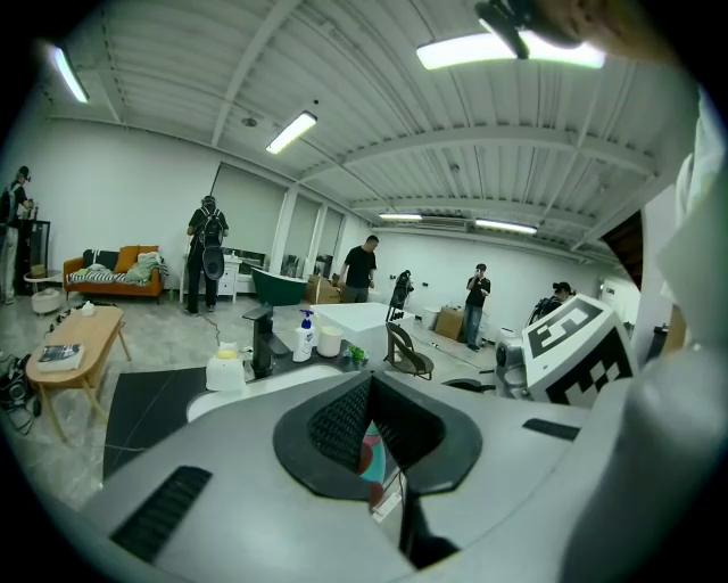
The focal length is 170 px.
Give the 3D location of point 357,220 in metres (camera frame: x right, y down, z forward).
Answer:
(-0.280, -1.972, 4.679)

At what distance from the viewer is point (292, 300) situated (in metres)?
3.21

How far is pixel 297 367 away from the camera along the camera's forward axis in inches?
18.50

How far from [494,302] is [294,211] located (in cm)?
505.3

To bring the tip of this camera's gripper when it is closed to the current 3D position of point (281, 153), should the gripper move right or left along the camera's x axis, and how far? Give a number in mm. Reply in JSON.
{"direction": "left", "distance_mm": 1553}

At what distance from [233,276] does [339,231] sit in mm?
2896

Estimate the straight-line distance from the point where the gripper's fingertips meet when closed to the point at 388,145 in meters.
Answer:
2.60

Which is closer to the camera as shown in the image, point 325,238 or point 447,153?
point 447,153

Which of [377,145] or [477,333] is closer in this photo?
[377,145]

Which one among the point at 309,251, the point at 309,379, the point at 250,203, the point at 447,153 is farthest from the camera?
the point at 309,251

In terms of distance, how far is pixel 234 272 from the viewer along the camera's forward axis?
8.236ft

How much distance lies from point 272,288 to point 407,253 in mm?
3476

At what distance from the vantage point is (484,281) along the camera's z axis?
3.04m

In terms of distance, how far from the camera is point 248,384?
1.124ft

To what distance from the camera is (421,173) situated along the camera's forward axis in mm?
2429

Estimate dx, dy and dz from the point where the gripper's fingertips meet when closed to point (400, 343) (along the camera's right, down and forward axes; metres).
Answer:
(0.241, 0.349, 1.125)

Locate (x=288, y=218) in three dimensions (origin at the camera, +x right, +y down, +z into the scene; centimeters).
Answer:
(-174.4, -157.6, 342.5)

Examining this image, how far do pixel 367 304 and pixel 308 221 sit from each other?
278.8cm

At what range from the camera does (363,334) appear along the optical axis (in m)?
1.43

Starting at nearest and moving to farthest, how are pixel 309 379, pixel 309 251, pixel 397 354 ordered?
pixel 309 379 → pixel 397 354 → pixel 309 251

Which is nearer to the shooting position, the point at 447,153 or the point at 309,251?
the point at 447,153

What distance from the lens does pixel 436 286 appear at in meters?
4.19

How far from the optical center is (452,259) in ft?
13.03

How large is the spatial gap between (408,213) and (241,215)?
11.862ft

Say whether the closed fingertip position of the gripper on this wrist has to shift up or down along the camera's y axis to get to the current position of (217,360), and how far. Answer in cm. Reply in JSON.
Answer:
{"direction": "down", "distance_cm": 10.1}

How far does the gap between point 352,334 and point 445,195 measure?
308.8 centimetres

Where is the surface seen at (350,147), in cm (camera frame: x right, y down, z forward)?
(-24.9, -212.1, 212.5)
